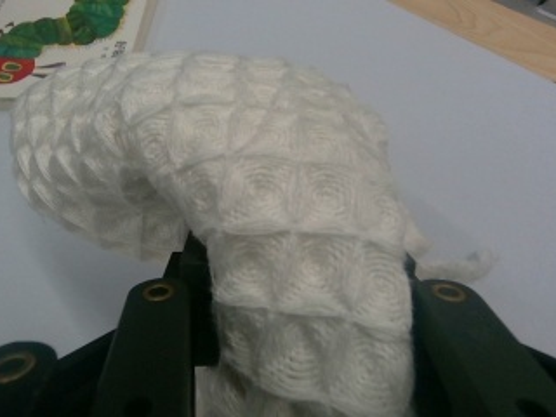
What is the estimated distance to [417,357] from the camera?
0.069 m

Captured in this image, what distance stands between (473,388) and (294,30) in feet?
0.945

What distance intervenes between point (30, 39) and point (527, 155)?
0.343 m

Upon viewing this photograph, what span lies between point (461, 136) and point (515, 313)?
4.30 inches

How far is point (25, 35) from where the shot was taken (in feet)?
0.859

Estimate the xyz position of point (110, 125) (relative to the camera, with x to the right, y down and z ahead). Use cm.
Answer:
(-3.7, -1.8, 8.1)

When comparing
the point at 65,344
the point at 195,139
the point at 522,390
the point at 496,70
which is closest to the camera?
the point at 522,390

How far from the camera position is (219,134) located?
0.074m

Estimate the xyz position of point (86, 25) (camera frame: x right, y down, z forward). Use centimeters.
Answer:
(-14.4, -13.8, 27.0)

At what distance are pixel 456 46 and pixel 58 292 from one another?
308mm

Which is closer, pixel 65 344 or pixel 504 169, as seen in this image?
pixel 65 344

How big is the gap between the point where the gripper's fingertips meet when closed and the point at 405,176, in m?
0.137

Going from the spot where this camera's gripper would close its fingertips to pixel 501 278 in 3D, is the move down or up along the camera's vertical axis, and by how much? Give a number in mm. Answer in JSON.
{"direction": "down", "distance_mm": 26}

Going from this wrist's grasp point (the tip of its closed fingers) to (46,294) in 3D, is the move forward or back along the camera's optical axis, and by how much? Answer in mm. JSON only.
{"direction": "forward", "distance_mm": 64}

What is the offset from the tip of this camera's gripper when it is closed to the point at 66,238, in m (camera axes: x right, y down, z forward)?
(-0.112, 0.008, 0.080)

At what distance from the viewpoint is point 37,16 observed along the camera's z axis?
0.274 metres

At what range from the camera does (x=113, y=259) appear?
18.8cm

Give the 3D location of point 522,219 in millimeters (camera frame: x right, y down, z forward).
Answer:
(130, 6, 213)

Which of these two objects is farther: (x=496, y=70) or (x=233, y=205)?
(x=496, y=70)

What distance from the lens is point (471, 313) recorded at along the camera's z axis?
7.1 centimetres

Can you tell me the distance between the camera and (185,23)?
0.294 metres

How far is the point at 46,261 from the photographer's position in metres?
0.185

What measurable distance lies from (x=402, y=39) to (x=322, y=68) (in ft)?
0.231

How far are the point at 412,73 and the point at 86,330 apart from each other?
0.845 ft

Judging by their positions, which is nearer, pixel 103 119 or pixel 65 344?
pixel 103 119

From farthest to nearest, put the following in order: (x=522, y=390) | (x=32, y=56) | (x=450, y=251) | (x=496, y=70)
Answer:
(x=496, y=70) > (x=32, y=56) > (x=450, y=251) > (x=522, y=390)

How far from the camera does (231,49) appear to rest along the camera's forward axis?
0.910 feet
